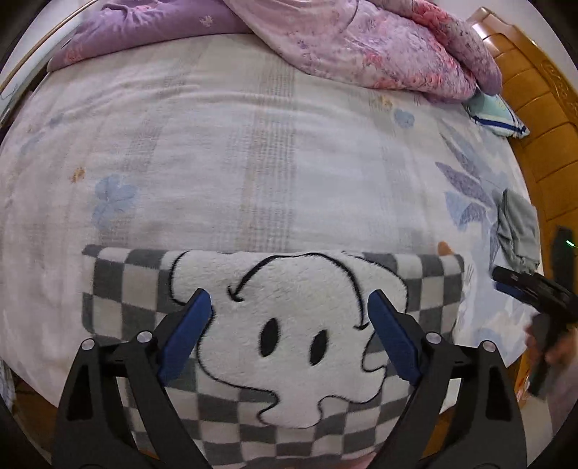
**Question:** Which is farther out, the bed at (217, 162) or the checkered fleece garment at (275, 343)? Answer in JSON.
**Answer:** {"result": "bed"}

**Question:** What depth would a depth sensor at the camera report for the point at (229, 182)? (in inches) Answer in JSON.
**Answer:** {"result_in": 10.8}

**Question:** How far apart, point to point, are the checkered fleece garment at (275, 343) and the bed at (217, 162)? (in inches) Answer in JSON.
**Answer:** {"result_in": 9.4}

**Question:** How far does the point at (169, 257) lie from the point of view of this shot? (in inches) Answer in JSON.
**Answer:** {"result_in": 9.2}

**Question:** Depth-wise, the point at (333, 70) or the point at (300, 300): which comes first? Answer in JSON.
**Answer:** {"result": "point at (300, 300)"}

